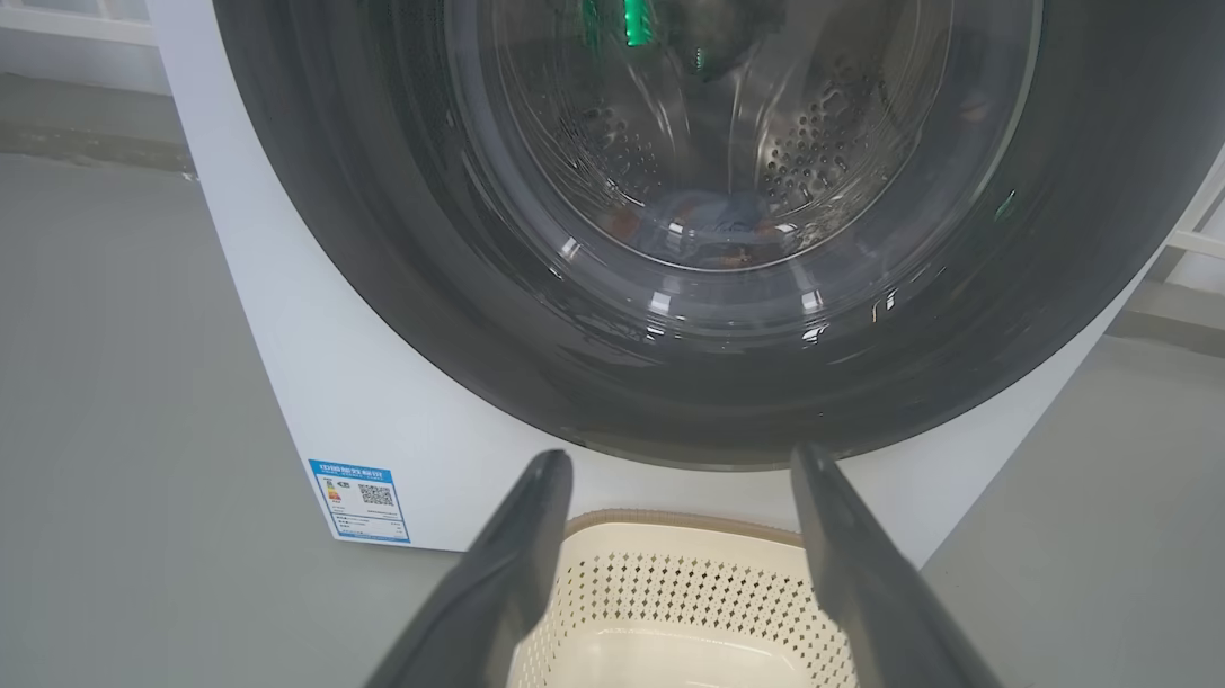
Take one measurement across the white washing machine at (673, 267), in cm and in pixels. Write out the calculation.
Actual size ≈ 53.6 cm
Edges: (230, 267), (1143, 267)
Size in pixels = 1143 - 230 = 913 px
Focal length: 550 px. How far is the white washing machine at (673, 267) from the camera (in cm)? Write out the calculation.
Distance from the camera = focal length × actual size / size in pixels = 550 × 53.6 / 913 = 32.3 cm
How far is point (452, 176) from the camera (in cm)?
29.8
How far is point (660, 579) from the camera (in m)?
0.499
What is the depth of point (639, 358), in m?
0.358
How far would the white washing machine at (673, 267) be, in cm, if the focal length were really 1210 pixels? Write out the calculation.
Distance from the camera = focal length × actual size / size in pixels = 1210 × 53.6 / 913 = 71.0 cm
